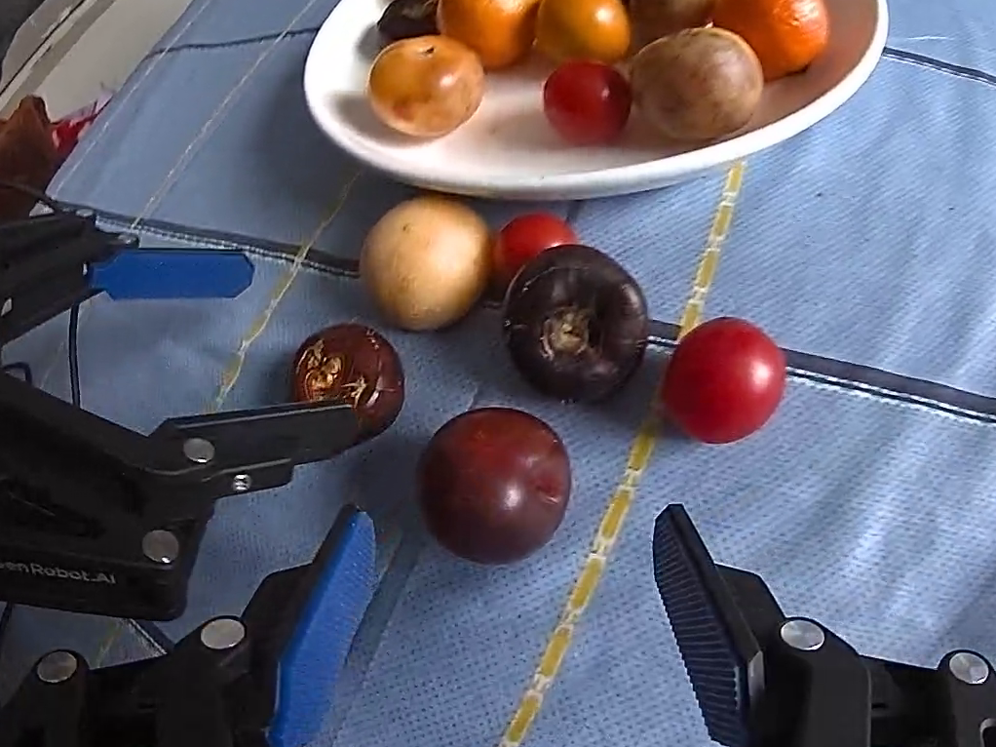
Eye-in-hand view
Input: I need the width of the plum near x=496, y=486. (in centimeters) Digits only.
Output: 3.8
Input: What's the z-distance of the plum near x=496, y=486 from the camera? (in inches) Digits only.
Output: 5.4
